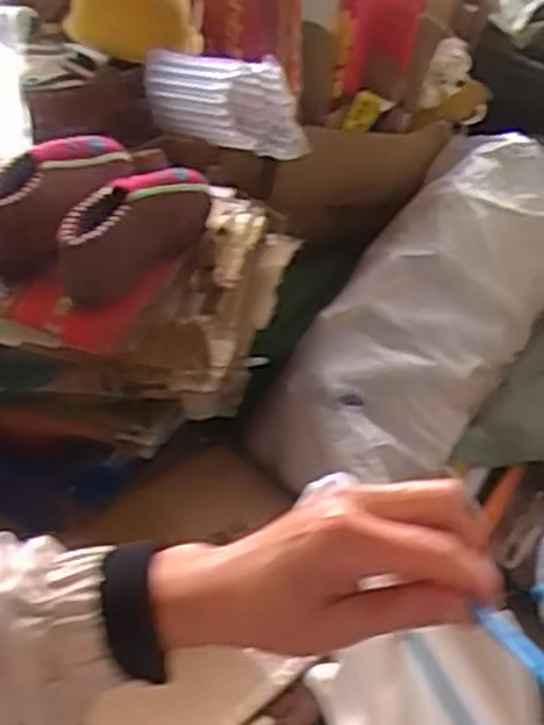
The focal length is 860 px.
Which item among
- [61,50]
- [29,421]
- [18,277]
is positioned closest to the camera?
[18,277]

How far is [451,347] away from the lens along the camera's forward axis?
1335mm

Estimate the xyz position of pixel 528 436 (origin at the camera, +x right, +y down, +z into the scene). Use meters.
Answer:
(0.464, 0.133, 1.537)

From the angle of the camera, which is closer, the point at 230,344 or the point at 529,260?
the point at 230,344

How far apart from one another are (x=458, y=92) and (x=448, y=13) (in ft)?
0.760

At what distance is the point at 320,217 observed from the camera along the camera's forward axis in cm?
151.3

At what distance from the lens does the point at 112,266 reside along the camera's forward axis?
113.6cm

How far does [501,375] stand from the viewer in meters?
1.440

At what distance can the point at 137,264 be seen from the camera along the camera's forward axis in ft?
3.771

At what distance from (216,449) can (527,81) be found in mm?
883

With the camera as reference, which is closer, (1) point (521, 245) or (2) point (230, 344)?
(2) point (230, 344)

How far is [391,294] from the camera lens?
4.503 ft

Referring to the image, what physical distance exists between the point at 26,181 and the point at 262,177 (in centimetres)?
39.5

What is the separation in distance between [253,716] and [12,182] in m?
0.742

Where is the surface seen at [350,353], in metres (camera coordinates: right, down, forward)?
(0.121, -0.014, 1.320)

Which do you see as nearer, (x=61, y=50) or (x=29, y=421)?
(x=29, y=421)

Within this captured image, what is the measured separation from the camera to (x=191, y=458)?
145.1cm

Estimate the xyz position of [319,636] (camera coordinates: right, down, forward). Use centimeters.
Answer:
(2.2, 12.5, 39.6)

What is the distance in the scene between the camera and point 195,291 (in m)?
1.225

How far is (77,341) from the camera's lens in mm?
1184

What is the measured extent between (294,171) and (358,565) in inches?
41.74

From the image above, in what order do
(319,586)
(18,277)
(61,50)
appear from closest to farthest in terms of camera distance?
(319,586), (18,277), (61,50)
